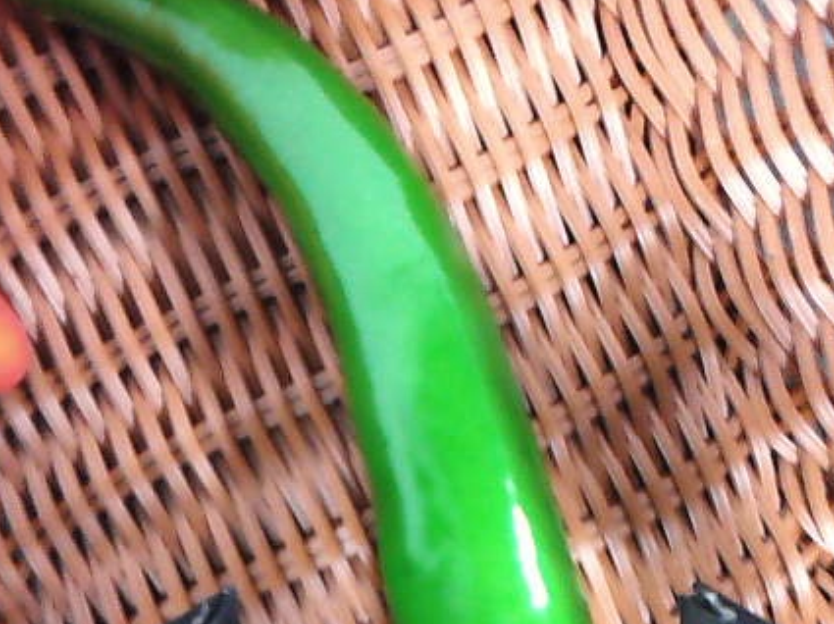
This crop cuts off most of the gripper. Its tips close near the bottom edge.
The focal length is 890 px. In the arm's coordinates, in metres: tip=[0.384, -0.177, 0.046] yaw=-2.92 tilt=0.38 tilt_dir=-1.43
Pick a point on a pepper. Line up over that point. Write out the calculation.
Pepper: pixel (450, 552)
Where the gripper would land: (463, 616)
Error right in the image ≈ -0.002 m
Error up in the image ≈ 0.011 m
Image right, in the arm's axes = (cos(yaw), sin(yaw)) = (cos(-2.92), sin(-2.92)) = (-0.976, -0.220)
Image up, in the arm's axes = (-sin(yaw), cos(yaw)) = (0.220, -0.976)
Move = error right × image right + error up × image up = -0.002 × (-0.976, -0.220) + 0.011 × (0.220, -0.976) = (0.004, -0.010) m
Goal = tip + move = (0.384, -0.177) + (0.004, -0.010) = (0.388, -0.187) m
Distance to move = √(0.004² + (-0.010)²) = 0.011 m
Lined up to begin with (within 0.02 m)? 0.011 < 0.02, so yes
